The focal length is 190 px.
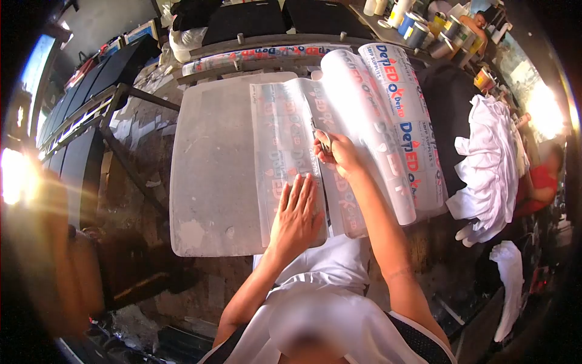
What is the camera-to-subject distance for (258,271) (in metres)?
0.367

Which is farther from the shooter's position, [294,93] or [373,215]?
[294,93]

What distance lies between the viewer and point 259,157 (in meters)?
0.475

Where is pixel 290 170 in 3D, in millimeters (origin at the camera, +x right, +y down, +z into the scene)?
(-2, -18, 468)

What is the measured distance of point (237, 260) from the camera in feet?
3.672

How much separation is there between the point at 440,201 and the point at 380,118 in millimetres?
280

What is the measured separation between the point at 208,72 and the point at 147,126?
3.952 ft

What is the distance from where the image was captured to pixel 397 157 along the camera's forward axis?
365 mm

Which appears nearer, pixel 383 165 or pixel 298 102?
pixel 383 165

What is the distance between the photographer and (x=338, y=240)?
1.959 ft

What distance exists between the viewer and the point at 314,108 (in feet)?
1.708

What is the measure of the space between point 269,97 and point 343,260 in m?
0.569

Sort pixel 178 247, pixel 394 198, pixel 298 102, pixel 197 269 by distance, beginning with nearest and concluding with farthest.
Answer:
pixel 394 198, pixel 178 247, pixel 298 102, pixel 197 269

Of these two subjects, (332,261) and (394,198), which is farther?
(332,261)

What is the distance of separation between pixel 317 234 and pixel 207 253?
0.268m

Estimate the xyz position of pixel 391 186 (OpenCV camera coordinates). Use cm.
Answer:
(21.2, 1.7, 35.8)

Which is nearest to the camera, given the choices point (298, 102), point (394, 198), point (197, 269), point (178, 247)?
point (394, 198)

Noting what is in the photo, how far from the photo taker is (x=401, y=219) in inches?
13.85

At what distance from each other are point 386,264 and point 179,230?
0.510 m

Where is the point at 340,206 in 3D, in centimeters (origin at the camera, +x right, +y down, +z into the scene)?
(11.9, 7.0, 44.8)

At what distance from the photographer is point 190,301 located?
101.3 centimetres

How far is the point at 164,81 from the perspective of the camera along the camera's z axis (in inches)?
58.83

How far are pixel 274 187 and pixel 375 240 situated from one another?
0.893 feet
